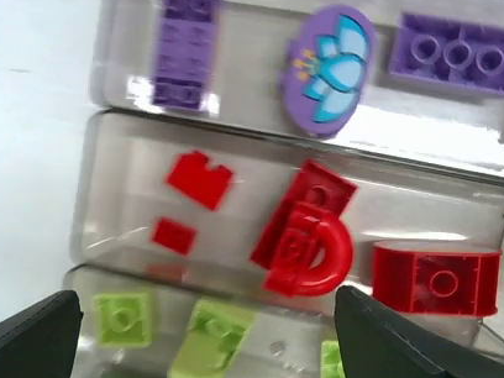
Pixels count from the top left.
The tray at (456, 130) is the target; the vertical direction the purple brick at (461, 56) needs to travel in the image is down.
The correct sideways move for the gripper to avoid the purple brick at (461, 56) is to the left.
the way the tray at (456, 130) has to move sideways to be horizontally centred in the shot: left.
